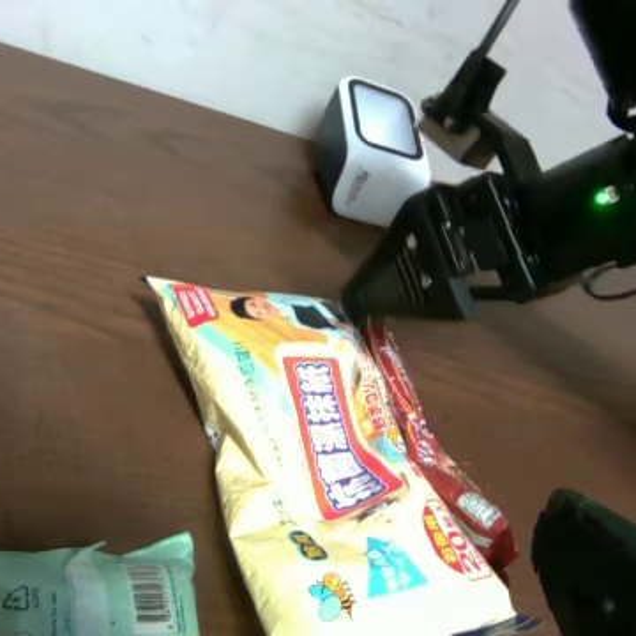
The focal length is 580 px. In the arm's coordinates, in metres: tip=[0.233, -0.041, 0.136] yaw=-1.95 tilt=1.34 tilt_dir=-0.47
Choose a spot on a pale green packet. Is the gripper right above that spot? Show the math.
Pale green packet: pixel (75, 590)
Where the gripper would land: below the picture
Offset right in the picture ≈ -0.017 m
Offset up in the picture ≈ 0.036 m
Picture right, in the arm's axes = (cos(yaw), sin(yaw)) = (cos(-1.95), sin(-1.95)) = (-0.370, -0.929)
Picture up, in the arm's axes = (-sin(yaw), cos(yaw)) = (0.929, -0.370)
Move = offset right × picture right + offset up × picture up = -0.017 × (-0.370, -0.929) + 0.036 × (0.929, -0.370) = (0.040, 0.002) m
New position = tip + move = (0.233, -0.041) + (0.040, 0.002) = (0.273, -0.039) m
Distance to move = √(0.040² + 0.002²) = 0.040 m
Lined up (within 0.02 m)? 0.040 ≥ 0.02, so no
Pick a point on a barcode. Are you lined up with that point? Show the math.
Barcode: pixel (151, 583)
Where the gripper would land: below the picture
Offset right in the picture ≈ 0.009 m
Offset up in the picture ≈ 0.045 m
Picture right, in the arm's axes = (cos(yaw), sin(yaw)) = (cos(-1.95), sin(-1.95)) = (-0.370, -0.929)
Picture up, in the arm's axes = (-sin(yaw), cos(yaw)) = (0.929, -0.370)
Move = offset right × picture right + offset up × picture up = 0.009 × (-0.370, -0.929) + 0.045 × (0.929, -0.370) = (0.038, -0.025) m
New position = tip + move = (0.233, -0.041) + (0.038, -0.025) = (0.271, -0.066) m
Distance to move = √(0.038² + (-0.025)²) = 0.045 m
Lined up (within 0.02 m)? 0.045 ≥ 0.02, so no
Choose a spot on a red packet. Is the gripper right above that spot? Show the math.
Red packet: pixel (484, 522)
Where the gripper would land: below the picture
Offset right in the picture ≈ 0.164 m
Offset up in the picture ≈ 0.098 m
Picture right, in the arm's axes = (cos(yaw), sin(yaw)) = (cos(-1.95), sin(-1.95)) = (-0.370, -0.929)
Picture up, in the arm's axes = (-sin(yaw), cos(yaw)) = (0.929, -0.370)
Move = offset right × picture right + offset up × picture up = 0.164 × (-0.370, -0.929) + 0.098 × (0.929, -0.370) = (0.030, -0.189) m
New position = tip + move = (0.233, -0.041) + (0.030, -0.189) = (0.263, -0.230) m
Distance to move = √(0.030² + (-0.189)²) = 0.191 m
Lined up (within 0.02 m)? 0.191 ≥ 0.02, so no
